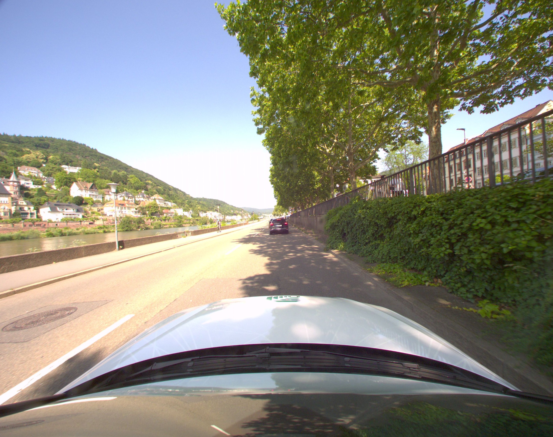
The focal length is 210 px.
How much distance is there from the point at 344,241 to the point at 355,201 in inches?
77.3

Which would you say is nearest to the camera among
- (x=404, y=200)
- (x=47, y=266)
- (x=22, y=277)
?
(x=404, y=200)

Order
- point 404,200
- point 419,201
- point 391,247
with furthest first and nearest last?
point 391,247 > point 404,200 > point 419,201

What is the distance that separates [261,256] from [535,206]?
7.33m

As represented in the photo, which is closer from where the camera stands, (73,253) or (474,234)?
(474,234)

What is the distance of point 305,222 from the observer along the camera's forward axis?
27793 mm

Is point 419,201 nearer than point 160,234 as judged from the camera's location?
Yes

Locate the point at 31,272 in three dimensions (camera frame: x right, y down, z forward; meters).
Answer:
(-9.15, 2.00, 7.59)

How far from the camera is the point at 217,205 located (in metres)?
33.1

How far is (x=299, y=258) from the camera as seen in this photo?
305 inches

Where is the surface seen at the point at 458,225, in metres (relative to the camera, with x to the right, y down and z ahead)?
(2.67, 0.12, 3.09)

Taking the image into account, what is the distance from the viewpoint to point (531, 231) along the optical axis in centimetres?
241

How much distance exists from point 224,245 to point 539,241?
12.5 meters

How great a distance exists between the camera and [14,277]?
266 inches

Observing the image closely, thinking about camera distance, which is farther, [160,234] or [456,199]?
[160,234]

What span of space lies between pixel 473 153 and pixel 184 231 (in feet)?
73.1

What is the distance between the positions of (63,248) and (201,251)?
621 cm

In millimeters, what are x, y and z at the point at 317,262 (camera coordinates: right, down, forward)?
(1250, 1493, 6971)

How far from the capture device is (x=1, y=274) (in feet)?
23.9

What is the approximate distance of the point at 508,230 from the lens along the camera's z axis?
268 cm

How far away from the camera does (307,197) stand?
55582mm

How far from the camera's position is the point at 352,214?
7.96 meters

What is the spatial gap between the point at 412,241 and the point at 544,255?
2003 millimetres
